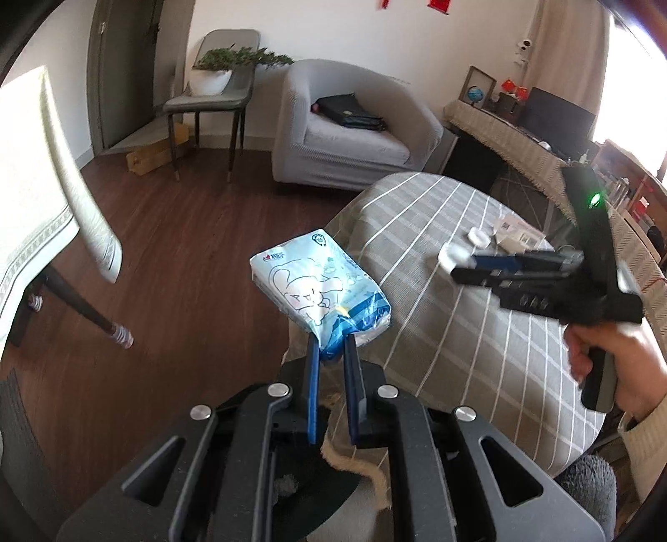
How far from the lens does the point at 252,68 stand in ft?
3.167

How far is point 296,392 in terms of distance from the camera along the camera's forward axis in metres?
0.081

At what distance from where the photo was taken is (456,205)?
1.153 feet

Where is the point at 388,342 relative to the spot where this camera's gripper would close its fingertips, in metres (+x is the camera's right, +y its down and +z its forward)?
(0.042, 0.014, 0.050)

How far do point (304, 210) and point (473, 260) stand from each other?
969 millimetres

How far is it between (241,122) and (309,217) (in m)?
0.801

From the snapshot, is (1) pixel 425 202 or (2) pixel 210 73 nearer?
(1) pixel 425 202

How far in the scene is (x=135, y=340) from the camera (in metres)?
0.570

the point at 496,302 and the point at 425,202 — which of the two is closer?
the point at 496,302

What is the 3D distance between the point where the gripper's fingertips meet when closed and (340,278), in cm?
3.5

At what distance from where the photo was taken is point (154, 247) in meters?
0.803

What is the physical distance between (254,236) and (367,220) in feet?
2.549

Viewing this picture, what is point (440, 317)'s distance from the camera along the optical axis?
19.2cm

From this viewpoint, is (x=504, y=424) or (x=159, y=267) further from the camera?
(x=159, y=267)

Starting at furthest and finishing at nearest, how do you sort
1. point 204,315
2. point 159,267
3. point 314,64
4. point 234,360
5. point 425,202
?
1. point 314,64
2. point 159,267
3. point 204,315
4. point 234,360
5. point 425,202

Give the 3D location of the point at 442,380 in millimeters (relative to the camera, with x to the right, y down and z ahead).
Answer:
(76, 71, 153)

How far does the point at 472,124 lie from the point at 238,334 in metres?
1.628

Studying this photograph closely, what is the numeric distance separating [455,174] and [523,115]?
2.557 ft

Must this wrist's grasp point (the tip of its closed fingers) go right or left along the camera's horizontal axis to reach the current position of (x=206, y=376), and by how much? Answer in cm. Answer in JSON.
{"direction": "left", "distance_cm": 32.8}

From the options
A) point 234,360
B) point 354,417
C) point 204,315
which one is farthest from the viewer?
point 204,315

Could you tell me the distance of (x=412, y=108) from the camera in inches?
39.23

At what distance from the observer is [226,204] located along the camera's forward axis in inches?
41.21

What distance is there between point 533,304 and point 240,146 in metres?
1.677

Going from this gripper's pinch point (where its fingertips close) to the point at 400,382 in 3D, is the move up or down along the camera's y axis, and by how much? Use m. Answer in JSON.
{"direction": "down", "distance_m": 0.042}

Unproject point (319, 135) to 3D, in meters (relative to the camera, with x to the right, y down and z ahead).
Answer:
(-0.049, -0.561, 0.913)

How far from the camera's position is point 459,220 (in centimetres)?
31.8

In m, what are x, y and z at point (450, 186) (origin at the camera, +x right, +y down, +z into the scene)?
(0.208, -0.157, 0.399)
